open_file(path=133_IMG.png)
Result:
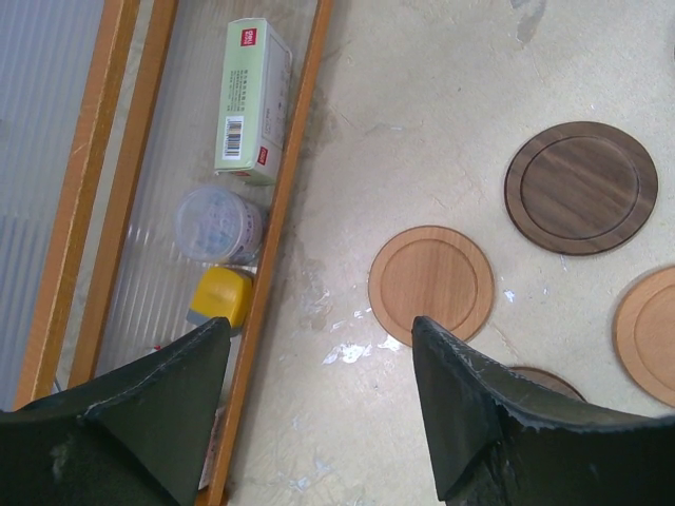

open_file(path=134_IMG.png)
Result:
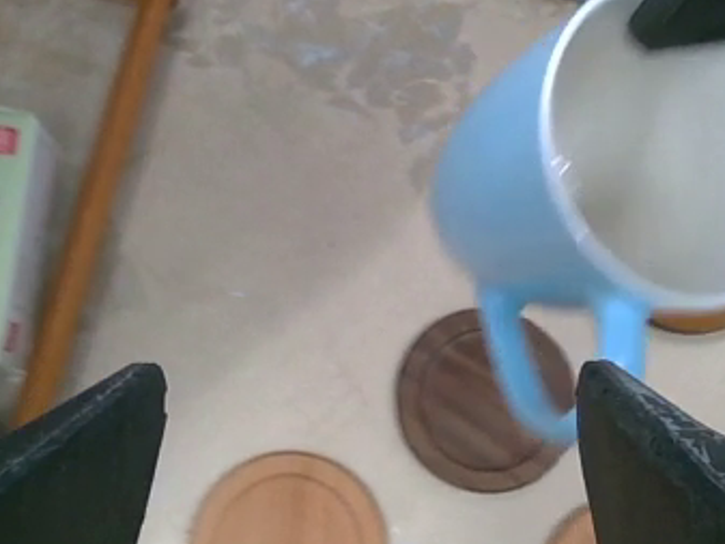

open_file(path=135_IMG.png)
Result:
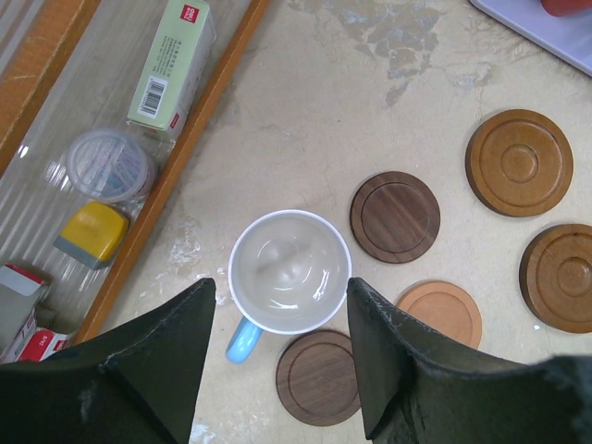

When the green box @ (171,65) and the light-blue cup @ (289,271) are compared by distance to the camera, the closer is the green box.
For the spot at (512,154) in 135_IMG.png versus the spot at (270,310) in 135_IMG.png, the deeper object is the spot at (512,154) in 135_IMG.png.
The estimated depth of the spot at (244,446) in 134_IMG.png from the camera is 16 inches.
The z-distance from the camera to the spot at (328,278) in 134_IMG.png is 17 inches.
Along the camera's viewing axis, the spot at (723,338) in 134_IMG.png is 17 inches out.
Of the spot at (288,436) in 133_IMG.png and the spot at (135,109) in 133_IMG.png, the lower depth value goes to the spot at (288,436) in 133_IMG.png.
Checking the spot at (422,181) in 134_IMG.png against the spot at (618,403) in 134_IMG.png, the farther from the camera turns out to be the spot at (422,181) in 134_IMG.png.
